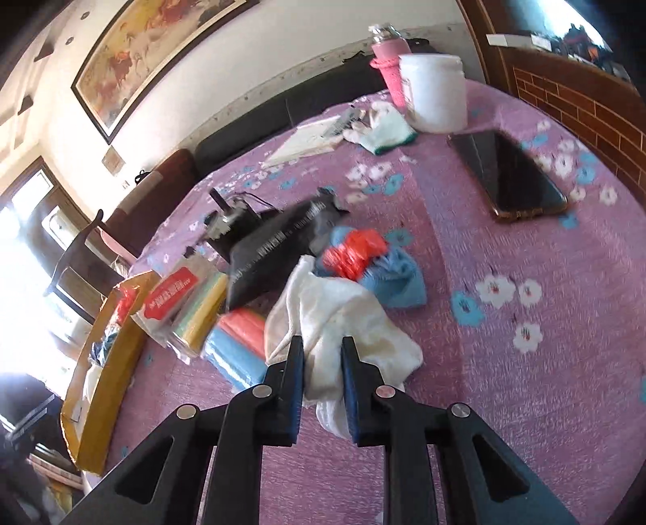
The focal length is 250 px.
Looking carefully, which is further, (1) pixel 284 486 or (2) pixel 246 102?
(2) pixel 246 102

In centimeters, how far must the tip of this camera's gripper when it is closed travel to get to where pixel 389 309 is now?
5.2

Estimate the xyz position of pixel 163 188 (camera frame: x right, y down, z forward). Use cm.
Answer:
(-109.0, -63.3, 140.2)

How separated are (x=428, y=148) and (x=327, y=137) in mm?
224

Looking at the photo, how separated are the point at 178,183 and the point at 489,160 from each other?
188.8cm

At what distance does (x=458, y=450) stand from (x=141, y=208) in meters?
1.750

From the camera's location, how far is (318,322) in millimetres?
108

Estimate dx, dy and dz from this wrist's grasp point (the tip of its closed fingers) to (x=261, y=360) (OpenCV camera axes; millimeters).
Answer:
(-38, 15, 19)

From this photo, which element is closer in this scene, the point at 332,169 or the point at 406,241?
the point at 406,241

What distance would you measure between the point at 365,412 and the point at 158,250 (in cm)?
55.3

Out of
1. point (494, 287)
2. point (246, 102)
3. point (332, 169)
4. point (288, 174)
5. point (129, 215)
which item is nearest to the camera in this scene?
point (494, 287)

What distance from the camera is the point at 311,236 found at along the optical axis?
179 mm

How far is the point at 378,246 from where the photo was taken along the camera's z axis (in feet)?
0.470

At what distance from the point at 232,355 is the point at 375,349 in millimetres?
105

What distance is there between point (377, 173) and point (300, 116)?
1307 mm

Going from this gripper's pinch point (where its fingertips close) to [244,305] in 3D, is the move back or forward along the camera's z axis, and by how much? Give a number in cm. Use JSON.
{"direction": "forward", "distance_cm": 5.7}

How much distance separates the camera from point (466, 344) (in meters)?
0.114

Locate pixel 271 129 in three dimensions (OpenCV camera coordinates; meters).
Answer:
(-0.297, -0.934, 1.323)

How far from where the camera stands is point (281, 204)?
0.311m

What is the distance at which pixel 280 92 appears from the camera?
4.294 ft

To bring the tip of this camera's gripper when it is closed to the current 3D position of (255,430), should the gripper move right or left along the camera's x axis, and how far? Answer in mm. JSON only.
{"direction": "left", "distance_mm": 19}

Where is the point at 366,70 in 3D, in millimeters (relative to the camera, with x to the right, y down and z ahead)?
(266, -1177, 1007)

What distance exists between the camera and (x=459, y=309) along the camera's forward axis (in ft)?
0.412

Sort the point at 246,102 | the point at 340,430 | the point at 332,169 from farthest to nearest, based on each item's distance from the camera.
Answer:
the point at 246,102, the point at 332,169, the point at 340,430

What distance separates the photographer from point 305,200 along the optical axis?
0.612 feet

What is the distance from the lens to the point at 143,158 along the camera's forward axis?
170.4 cm

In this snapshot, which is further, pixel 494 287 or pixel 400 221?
pixel 400 221
